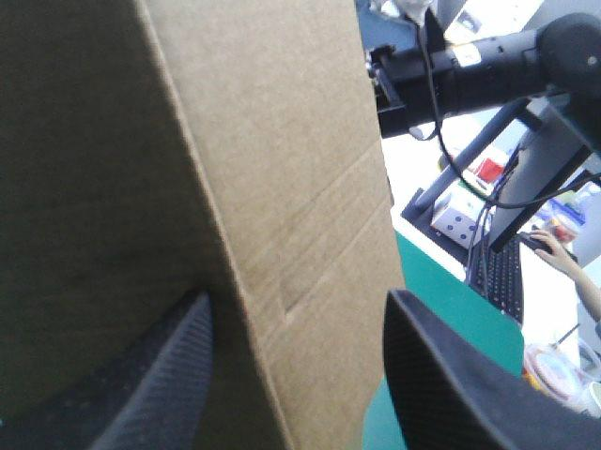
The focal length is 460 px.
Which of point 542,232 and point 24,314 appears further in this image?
point 542,232

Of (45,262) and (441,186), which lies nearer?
(45,262)

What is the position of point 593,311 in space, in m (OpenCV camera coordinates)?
(0.743, 0.276, 1.172)

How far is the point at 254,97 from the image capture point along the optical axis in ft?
0.45

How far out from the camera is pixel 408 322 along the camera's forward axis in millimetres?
98

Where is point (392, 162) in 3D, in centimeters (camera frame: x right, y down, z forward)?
(24.0, -9.8, 116.2)

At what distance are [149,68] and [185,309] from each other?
0.05 metres

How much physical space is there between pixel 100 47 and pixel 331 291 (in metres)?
0.12

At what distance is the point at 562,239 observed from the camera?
4.294ft

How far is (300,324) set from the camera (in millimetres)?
150

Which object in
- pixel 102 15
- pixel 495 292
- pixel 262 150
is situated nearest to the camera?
pixel 102 15

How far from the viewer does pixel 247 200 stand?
127mm

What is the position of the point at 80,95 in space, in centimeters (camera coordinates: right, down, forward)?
(-4.9, -2.4, 10.6)

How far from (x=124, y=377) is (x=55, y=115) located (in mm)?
66

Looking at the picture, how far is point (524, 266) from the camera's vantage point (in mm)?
1098

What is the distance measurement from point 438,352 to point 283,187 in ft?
0.25

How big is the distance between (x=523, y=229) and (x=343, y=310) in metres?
1.25

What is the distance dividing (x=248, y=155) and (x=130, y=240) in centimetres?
3.8

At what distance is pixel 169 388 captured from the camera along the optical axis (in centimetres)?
8.5

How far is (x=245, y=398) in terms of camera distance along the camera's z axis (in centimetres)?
13.2

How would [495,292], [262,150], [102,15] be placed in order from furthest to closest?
[495,292] > [262,150] > [102,15]

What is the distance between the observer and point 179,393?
3.63 inches

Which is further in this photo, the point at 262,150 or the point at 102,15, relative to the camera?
the point at 262,150
